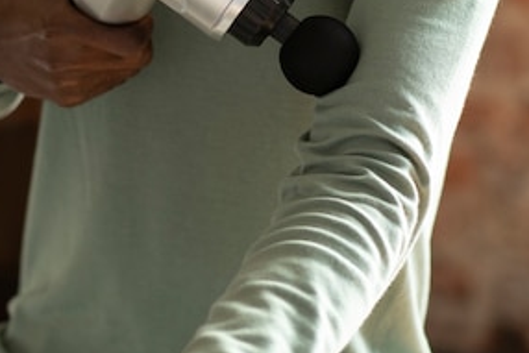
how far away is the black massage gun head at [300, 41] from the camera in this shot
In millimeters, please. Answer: Around 2003 mm.
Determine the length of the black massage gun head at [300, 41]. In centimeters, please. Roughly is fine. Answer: Around 8 cm.
